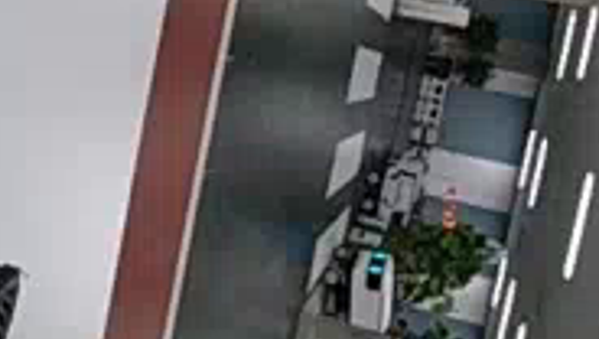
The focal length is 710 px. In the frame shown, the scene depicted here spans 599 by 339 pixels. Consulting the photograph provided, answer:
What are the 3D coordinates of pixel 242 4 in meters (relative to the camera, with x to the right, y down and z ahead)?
(-0.268, -0.776, 3.261)

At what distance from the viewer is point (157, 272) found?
307.8 centimetres

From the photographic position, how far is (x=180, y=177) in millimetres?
3053

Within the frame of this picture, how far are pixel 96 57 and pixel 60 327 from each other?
0.176 meters

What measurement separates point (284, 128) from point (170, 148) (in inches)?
71.59

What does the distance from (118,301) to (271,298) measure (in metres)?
2.704

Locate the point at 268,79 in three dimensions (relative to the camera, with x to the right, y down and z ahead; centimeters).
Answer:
(-17.4, -51.1, 396.2)

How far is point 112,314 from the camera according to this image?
276.3 centimetres

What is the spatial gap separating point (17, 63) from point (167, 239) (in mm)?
2794

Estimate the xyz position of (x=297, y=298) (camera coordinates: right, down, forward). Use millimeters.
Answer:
(-13, 1137, 6509)

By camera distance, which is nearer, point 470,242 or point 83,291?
point 83,291

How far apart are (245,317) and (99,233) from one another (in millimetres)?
4420

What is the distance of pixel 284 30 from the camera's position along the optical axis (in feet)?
13.301

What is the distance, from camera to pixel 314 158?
5.707 metres

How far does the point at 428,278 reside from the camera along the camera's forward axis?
8969 millimetres

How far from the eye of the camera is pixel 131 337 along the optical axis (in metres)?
3.006

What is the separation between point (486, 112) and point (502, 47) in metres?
1.403

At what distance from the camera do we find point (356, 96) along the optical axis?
7078 mm

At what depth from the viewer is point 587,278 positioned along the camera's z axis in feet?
24.635
